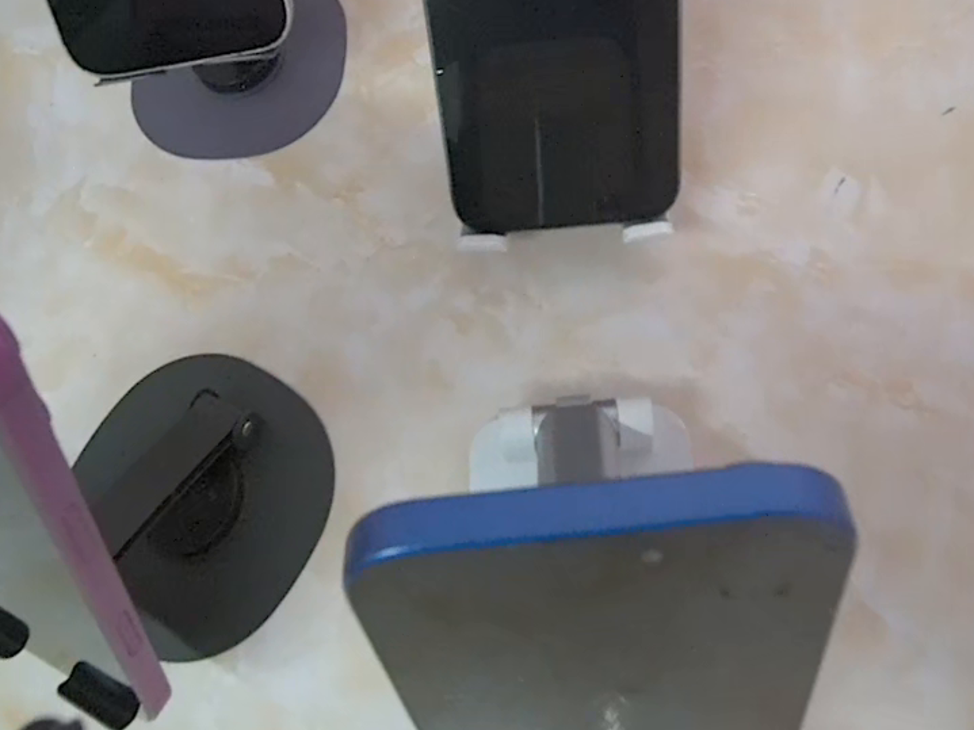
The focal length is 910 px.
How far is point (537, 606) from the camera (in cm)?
13.2
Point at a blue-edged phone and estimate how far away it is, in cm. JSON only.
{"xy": [600, 626], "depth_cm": 13.8}
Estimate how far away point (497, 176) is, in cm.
27.8
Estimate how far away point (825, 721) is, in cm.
24.4
